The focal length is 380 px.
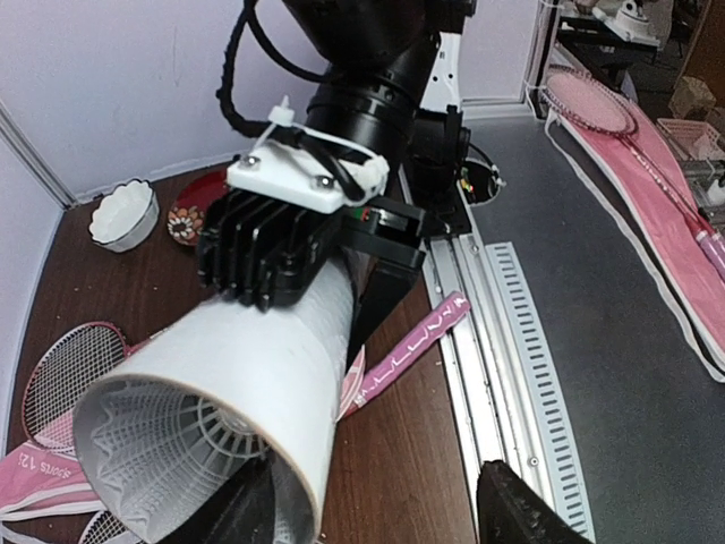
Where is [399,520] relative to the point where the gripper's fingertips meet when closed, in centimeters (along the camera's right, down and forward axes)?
(2.7, 19.0, 24.7)

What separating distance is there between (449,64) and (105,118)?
2.032 ft

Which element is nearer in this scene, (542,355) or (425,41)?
(425,41)

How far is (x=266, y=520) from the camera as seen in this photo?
8.4 cm

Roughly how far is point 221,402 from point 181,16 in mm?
631

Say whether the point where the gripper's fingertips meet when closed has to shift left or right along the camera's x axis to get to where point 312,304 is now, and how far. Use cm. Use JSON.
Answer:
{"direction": "left", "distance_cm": 2.1}

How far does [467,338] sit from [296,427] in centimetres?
38.1

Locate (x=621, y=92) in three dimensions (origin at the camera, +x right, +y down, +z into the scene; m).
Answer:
(0.567, -0.436, 0.666)

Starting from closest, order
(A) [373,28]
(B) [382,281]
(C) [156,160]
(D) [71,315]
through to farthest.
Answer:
(A) [373,28]
(B) [382,281]
(D) [71,315]
(C) [156,160]

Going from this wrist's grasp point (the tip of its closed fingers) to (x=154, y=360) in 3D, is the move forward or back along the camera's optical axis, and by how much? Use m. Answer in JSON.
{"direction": "back", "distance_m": 0.026}

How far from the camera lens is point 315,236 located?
109mm

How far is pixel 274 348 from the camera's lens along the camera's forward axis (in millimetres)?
89

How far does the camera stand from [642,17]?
753 mm

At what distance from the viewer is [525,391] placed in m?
0.394

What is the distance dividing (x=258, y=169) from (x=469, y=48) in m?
0.613

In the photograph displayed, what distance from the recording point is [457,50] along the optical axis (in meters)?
0.366

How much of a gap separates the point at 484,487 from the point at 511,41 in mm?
696

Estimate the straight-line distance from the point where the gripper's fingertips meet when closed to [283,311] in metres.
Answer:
0.054

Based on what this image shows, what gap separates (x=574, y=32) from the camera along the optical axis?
81.7 cm

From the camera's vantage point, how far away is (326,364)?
0.107 m

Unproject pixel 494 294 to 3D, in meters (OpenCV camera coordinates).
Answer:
(0.151, 0.013, 0.457)

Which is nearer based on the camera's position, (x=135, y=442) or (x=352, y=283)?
(x=135, y=442)

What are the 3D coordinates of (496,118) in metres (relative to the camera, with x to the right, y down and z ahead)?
(0.228, -0.303, 0.629)

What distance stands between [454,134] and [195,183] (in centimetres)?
43.1

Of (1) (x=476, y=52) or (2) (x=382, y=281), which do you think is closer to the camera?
(2) (x=382, y=281)

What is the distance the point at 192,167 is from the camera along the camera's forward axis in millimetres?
661

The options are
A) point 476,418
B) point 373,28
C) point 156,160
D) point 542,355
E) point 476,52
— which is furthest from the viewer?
point 156,160
